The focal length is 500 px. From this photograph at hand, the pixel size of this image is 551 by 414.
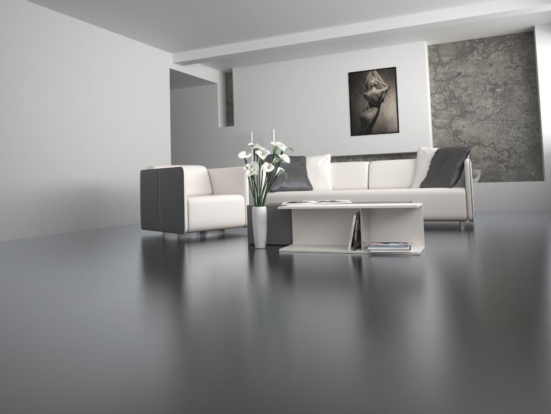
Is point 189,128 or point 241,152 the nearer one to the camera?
point 241,152

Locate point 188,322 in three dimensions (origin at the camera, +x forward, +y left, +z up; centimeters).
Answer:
(185, 31, -41)

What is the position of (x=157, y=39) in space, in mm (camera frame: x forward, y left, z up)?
(6608, 1622, 2294)

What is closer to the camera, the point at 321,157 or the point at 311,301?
the point at 311,301

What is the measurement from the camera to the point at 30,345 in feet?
5.37

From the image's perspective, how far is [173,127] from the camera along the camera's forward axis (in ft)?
29.7

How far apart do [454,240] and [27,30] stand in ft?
15.4

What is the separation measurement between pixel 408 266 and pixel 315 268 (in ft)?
1.69

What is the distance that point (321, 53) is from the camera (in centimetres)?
764

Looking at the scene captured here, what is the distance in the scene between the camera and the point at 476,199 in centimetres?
698

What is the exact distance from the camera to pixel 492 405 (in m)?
1.13

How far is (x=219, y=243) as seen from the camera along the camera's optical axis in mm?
4167

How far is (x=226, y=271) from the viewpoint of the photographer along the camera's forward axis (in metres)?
2.84

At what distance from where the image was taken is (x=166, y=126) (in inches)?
287

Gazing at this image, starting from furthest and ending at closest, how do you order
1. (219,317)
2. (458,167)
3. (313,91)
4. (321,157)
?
1. (313,91)
2. (321,157)
3. (458,167)
4. (219,317)

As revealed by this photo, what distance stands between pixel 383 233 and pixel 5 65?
4.06 meters

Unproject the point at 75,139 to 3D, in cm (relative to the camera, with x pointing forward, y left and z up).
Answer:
(574, 233, 79)

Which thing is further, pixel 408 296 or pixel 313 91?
pixel 313 91

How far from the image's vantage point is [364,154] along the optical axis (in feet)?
24.9

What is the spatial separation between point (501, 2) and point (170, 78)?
505cm

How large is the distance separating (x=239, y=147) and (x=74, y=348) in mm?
7050

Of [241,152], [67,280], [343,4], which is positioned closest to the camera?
[67,280]

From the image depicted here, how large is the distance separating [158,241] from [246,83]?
15.1 ft
